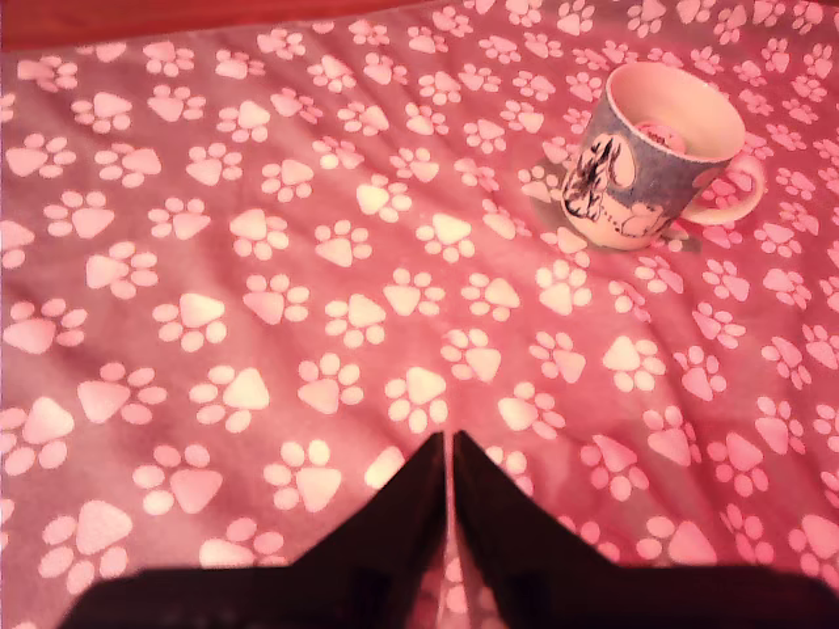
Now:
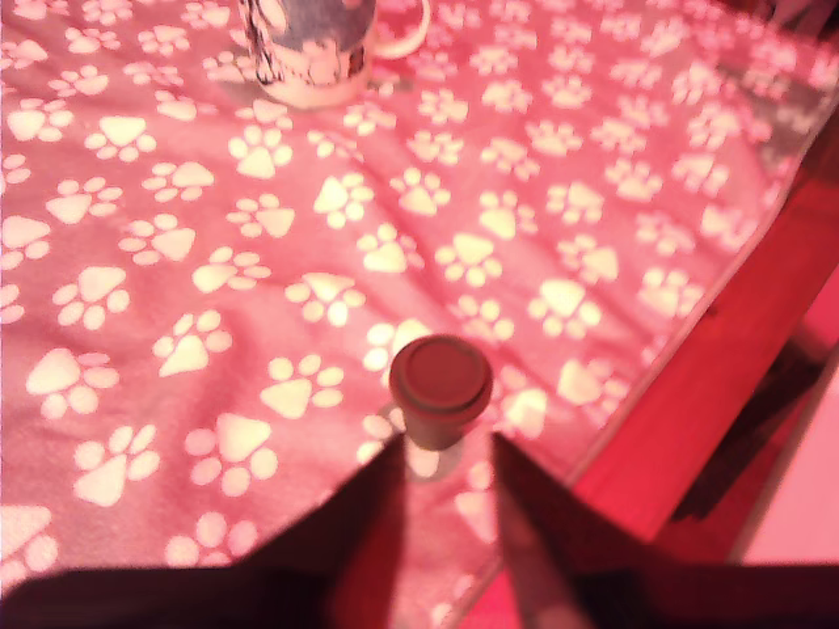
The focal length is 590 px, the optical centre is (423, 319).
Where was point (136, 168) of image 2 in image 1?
[456, 272]
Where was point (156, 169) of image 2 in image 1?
[472, 278]
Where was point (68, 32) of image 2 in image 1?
[409, 106]
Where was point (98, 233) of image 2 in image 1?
[424, 333]
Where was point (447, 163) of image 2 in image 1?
[726, 345]
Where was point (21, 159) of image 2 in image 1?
[365, 234]
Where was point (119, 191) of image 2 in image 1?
[442, 293]
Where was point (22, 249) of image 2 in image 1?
[363, 330]
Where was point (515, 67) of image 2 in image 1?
[797, 253]
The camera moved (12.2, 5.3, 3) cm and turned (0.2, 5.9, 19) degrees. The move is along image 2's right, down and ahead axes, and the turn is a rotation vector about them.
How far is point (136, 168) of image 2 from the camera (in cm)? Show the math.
In image 1: (456, 272)
Lens distortion: small
With the camera's turn undone = (456, 272) rotated by (-0.2, -5.9, -19) degrees = (380, 276)
Shift in x = 380 − 136 = 244 px
Pixels from centre = 380 − 423 = -43 px
Depth = (focal length × move right − pixels from centre × move ahead) ÷ shift = (590 × 12.2 − (-43) × 3) ÷ 244 = (7198 − (-129)) ÷ 244 = 7327 ÷ 244 = 30.0 cm
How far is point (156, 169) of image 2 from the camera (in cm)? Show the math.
In image 1: (472, 278)
Lens distortion: small
With the camera's turn undone = (472, 278) rotated by (-0.2, -5.9, -19) degrees = (397, 276)
Shift in x = 397 − 156 = 241 px
Pixels from centre = 397 − 423 = -26 px
Depth = (focal length × move right − pixels from centre × move ahead) ÷ shift = (590 × 12.2 − (-26) × 3) ÷ 241 = (7198 − (-78)) ÷ 241 = 7276 ÷ 241 = 30.2 cm
